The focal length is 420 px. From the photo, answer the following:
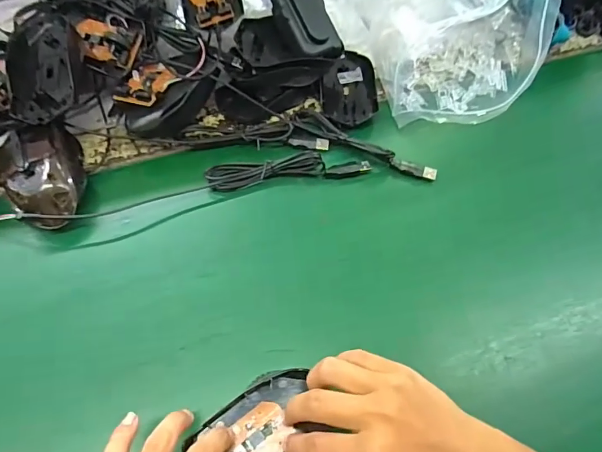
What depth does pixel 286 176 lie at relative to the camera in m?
0.42

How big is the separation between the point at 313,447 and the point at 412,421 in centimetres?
6.1

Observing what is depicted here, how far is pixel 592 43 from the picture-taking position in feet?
1.81

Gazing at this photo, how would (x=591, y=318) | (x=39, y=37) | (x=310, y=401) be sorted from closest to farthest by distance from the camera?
1. (x=310, y=401)
2. (x=591, y=318)
3. (x=39, y=37)

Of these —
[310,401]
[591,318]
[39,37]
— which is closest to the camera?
[310,401]

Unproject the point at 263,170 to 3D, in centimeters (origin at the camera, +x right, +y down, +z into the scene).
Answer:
(-3.6, -5.3, 40.1)

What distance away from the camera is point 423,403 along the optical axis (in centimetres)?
25.7

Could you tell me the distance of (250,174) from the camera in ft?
1.32

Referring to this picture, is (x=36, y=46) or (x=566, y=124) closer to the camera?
(x=36, y=46)

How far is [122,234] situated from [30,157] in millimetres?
98

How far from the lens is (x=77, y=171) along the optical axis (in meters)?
0.37

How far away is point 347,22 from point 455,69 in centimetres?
14.0

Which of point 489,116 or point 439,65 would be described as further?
point 439,65

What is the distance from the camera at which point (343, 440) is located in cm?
24.2

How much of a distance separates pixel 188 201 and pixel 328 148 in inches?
5.90

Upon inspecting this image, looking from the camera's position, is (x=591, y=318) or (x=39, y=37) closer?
(x=591, y=318)

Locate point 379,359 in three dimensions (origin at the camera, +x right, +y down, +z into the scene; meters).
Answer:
(0.052, 0.088, 0.279)

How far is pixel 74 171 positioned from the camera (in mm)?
366

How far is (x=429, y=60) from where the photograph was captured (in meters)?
0.51

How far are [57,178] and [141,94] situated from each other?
4.06 inches

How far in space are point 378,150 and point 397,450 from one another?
27.6 centimetres

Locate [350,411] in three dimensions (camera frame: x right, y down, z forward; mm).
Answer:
(29, 109, 249)

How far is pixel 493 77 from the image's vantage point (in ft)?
1.63
